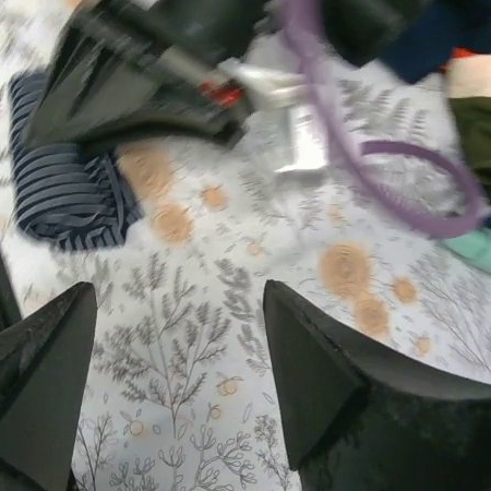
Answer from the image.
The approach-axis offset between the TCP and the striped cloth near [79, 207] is 11.3 cm.
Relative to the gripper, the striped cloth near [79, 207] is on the left.
